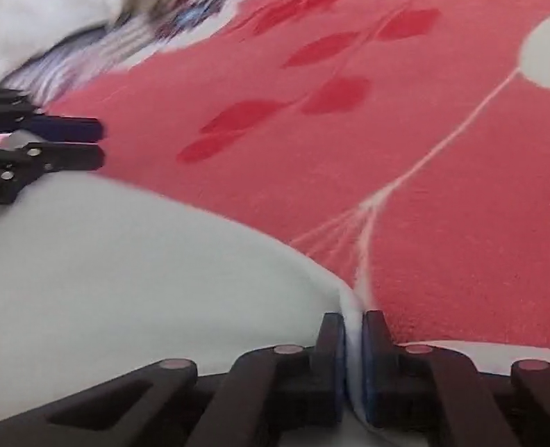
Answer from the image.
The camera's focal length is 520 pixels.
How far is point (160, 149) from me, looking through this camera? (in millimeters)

382

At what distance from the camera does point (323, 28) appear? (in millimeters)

424

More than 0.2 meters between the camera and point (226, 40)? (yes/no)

Yes.

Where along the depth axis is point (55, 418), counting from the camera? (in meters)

0.074

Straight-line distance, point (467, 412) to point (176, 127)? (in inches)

14.3

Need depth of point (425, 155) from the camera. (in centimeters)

24.7

